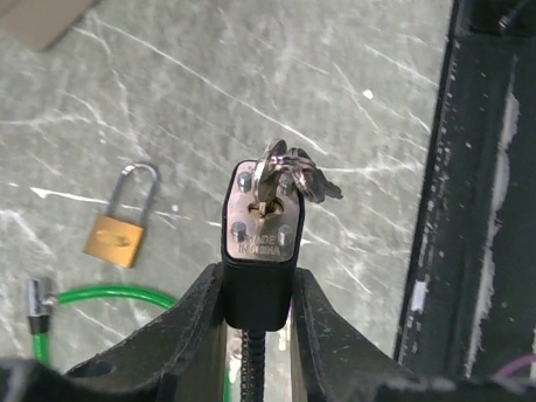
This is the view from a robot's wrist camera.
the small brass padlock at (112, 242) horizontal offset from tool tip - left 181 millimetres
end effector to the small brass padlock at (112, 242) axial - 239 millimetres
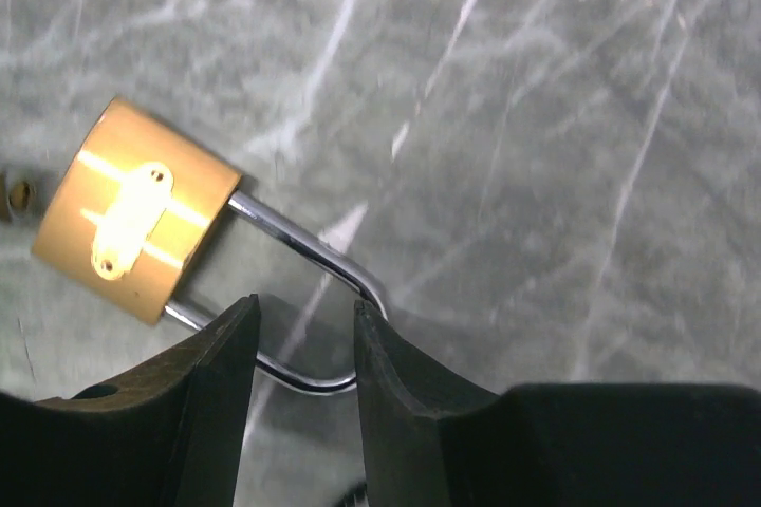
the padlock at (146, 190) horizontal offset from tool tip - left 46 millimetres
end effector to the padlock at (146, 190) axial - 19 millimetres
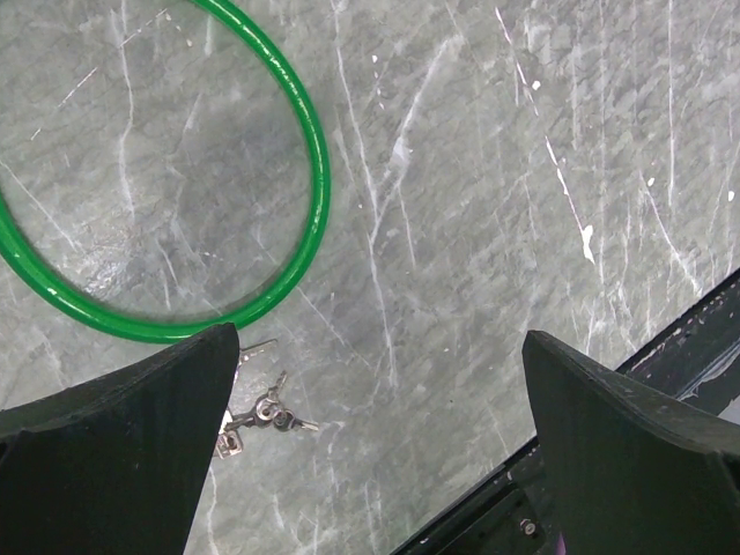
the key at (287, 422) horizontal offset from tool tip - left 70 millimetres
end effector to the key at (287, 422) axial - 57 millimetres
